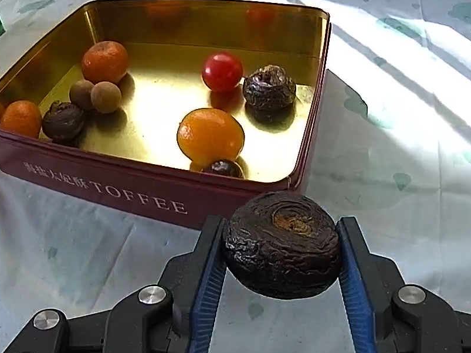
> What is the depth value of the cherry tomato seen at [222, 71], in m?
about 0.258 metres
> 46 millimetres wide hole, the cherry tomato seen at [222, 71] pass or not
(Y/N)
Y
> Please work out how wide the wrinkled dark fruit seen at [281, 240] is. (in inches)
about 1.4 inches
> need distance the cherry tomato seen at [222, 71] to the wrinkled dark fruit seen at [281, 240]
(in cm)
about 17.9 centimetres
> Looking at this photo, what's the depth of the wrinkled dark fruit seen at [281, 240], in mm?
about 103 millimetres
